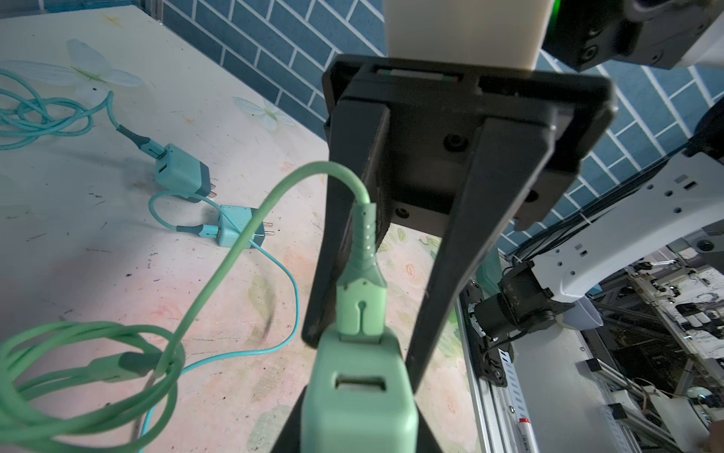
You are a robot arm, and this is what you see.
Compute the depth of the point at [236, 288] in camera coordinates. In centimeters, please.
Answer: 26.7 cm
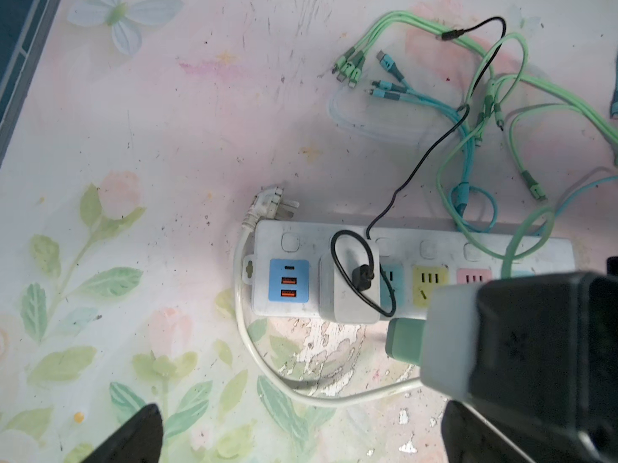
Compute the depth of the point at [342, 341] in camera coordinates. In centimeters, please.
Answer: 26.4 cm
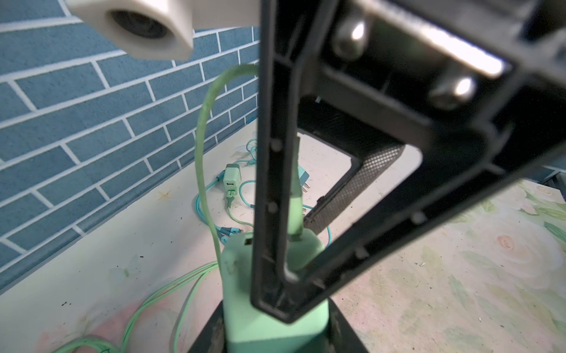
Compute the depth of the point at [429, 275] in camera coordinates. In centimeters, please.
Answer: 29.5 cm
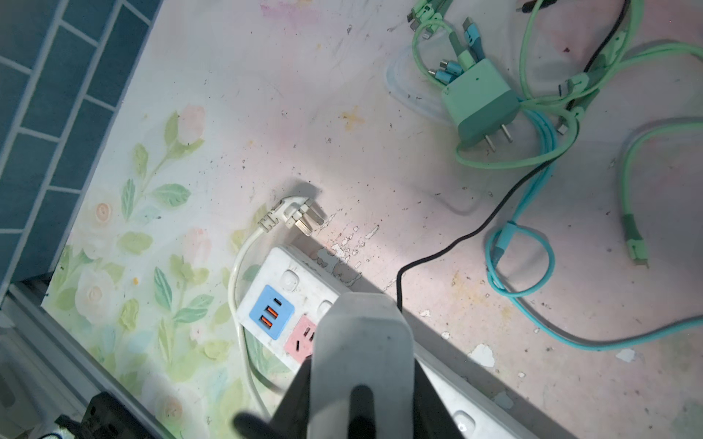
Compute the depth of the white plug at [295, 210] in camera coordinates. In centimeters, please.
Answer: 21.8 cm
